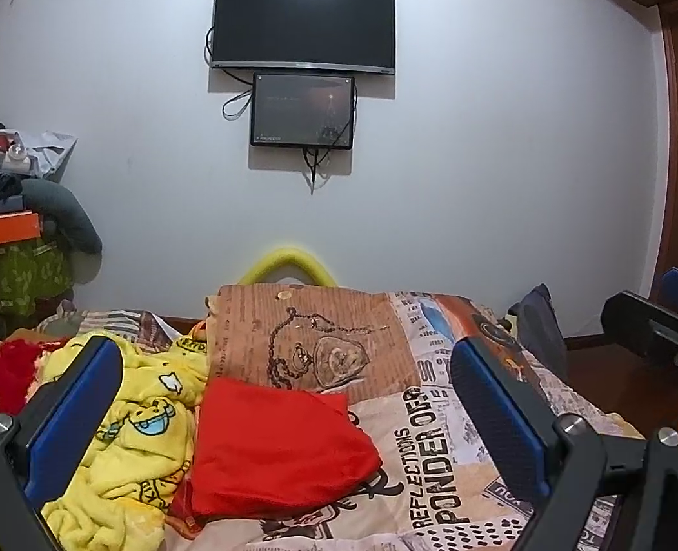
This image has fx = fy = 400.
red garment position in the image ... <278, 447>
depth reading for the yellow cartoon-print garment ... 0.41 m
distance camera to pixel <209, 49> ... 1.25 m
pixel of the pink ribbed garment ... Not in this picture
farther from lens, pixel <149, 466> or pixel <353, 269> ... Pixel <353, 269>
